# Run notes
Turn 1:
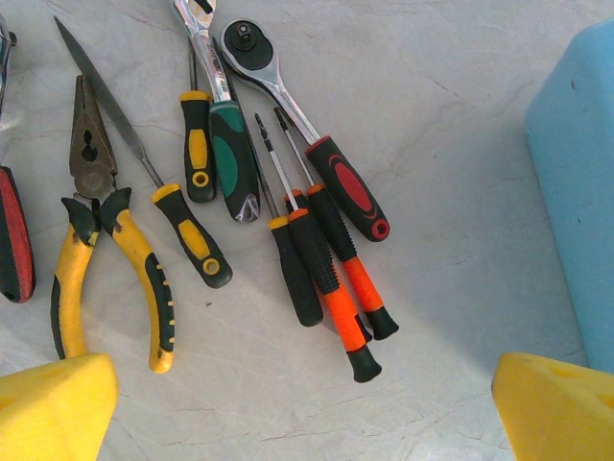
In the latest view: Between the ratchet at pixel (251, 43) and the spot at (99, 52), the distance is 3 inches.
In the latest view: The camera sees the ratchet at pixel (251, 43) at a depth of 8 inches.
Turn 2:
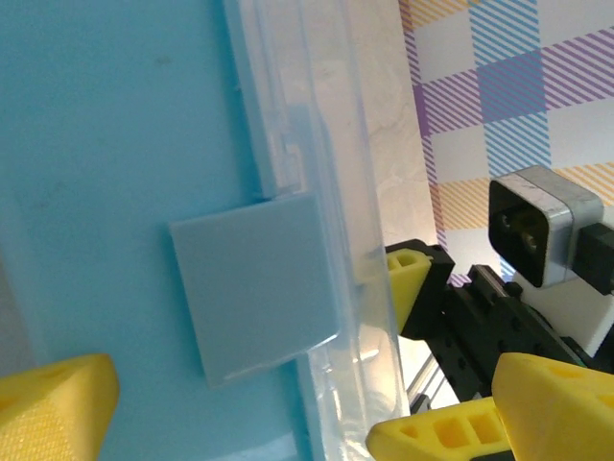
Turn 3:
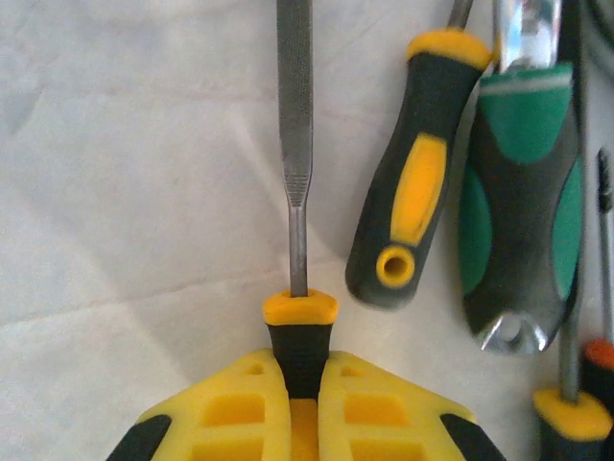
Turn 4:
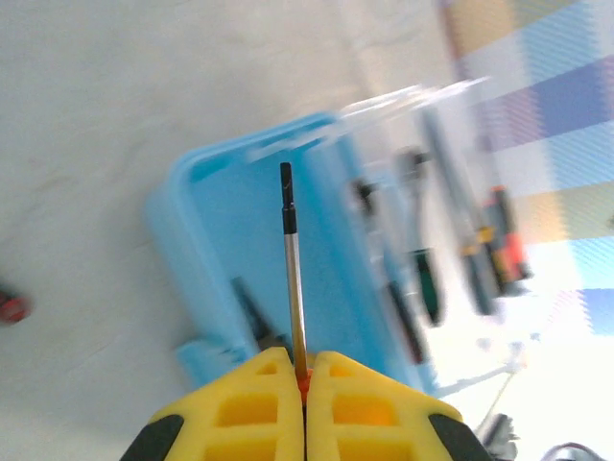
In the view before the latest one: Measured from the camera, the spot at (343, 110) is 3 inches away.
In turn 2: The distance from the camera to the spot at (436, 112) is 25 inches.
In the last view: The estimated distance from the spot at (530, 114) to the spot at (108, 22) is 24 inches.
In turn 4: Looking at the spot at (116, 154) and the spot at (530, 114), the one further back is the spot at (530, 114).
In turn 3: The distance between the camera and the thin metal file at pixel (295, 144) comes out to 3 inches.
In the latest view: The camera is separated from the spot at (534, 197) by 25 inches.
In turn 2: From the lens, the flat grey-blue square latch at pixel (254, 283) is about 4 inches away.
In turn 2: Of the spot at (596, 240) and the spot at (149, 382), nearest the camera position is the spot at (149, 382).
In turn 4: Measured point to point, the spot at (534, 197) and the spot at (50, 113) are 27 inches apart.
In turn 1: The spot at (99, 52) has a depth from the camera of 8 inches.
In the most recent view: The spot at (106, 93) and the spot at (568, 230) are 27 inches apart.
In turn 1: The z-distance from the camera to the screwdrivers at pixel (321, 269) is 8 inches.
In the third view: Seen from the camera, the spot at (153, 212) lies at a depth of 3 inches.
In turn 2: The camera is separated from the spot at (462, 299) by 9 inches.
